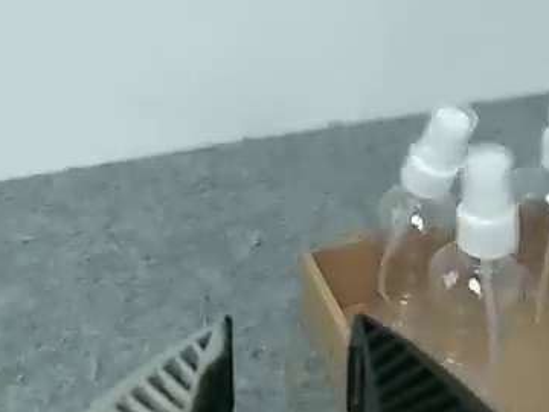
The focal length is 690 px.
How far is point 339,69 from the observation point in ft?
1.667

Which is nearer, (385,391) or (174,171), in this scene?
(385,391)

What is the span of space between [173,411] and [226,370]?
21mm

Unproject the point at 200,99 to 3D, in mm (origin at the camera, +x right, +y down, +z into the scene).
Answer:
(-54, -78, 510)

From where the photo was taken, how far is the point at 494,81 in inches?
21.43

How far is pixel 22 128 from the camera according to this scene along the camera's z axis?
0.491m

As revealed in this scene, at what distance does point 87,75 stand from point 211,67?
84mm

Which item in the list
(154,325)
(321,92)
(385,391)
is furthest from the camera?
(321,92)

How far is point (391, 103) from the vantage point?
1.753 ft

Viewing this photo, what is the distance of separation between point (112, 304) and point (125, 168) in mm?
123

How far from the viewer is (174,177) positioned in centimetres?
46.5

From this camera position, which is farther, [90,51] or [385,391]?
[90,51]

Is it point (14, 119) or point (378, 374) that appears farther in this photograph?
point (14, 119)

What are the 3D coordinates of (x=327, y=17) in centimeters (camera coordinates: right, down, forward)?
(3.7, -13.0, 47.9)

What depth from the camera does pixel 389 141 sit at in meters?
0.483

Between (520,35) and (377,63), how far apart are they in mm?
112

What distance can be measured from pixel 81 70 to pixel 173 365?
395mm

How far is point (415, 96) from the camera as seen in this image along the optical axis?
1.756 feet

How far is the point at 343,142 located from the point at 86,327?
0.717 ft

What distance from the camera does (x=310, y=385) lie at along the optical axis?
1.080ft

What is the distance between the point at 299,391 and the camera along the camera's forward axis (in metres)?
0.327

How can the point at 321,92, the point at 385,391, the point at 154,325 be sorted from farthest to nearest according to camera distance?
the point at 321,92 → the point at 154,325 → the point at 385,391

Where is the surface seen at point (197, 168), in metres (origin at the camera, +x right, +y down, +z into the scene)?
(-0.052, -0.025, 0.471)
